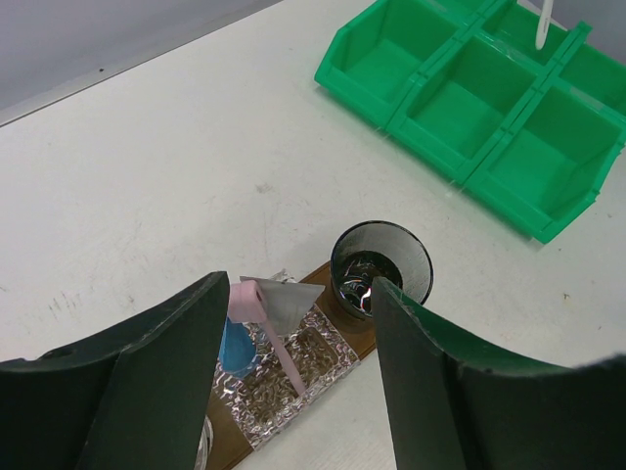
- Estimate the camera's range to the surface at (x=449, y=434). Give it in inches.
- 2.5 in
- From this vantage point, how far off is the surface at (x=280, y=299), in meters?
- 0.242 m
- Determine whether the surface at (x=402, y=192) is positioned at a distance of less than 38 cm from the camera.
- No
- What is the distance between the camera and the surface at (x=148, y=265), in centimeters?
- 41.9 cm
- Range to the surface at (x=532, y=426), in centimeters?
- 4.5 cm
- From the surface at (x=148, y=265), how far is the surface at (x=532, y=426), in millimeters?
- 426 mm
